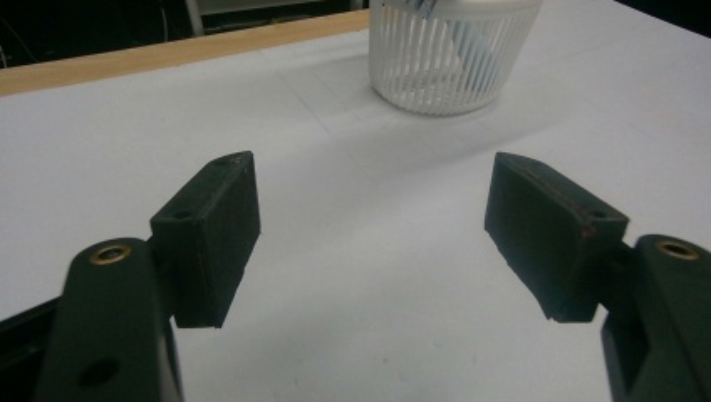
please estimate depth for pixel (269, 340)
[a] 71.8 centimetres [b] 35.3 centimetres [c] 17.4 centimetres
[c] 17.4 centimetres
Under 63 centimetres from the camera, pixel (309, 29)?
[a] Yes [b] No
[a] Yes
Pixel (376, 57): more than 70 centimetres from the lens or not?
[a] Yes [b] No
[b] No
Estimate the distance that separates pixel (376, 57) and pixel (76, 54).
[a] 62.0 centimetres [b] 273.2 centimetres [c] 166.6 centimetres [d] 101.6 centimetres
[c] 166.6 centimetres
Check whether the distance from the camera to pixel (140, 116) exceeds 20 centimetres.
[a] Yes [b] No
[a] Yes
